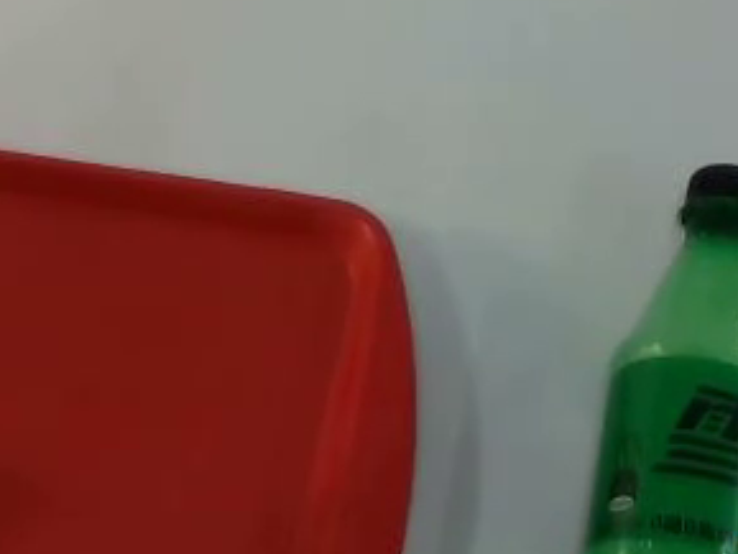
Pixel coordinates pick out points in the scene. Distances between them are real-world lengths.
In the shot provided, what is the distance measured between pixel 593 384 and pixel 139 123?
0.660 feet

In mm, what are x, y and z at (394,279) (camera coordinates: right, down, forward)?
(9, 1, 541)

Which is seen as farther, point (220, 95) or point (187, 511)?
point (220, 95)

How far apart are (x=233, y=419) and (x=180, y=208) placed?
8.7 centimetres

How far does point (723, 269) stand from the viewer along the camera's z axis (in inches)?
19.83

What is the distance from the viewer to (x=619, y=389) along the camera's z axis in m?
0.49

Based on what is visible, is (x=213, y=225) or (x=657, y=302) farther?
(x=213, y=225)

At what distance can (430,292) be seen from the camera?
21.85 inches

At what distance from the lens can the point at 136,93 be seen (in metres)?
0.60

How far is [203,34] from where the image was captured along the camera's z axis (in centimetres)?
61.7

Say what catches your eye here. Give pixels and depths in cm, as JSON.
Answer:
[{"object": "tray", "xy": [70, 402], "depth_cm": 54.0}]

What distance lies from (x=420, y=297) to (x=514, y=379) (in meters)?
0.05

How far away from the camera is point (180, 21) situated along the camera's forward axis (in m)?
0.62

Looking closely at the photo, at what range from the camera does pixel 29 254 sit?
56.9 cm

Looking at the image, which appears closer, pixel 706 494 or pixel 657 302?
pixel 706 494

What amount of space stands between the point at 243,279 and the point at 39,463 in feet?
0.31

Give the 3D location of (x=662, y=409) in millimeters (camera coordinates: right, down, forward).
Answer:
(89, 40, 467)

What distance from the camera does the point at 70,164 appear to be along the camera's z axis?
576 mm
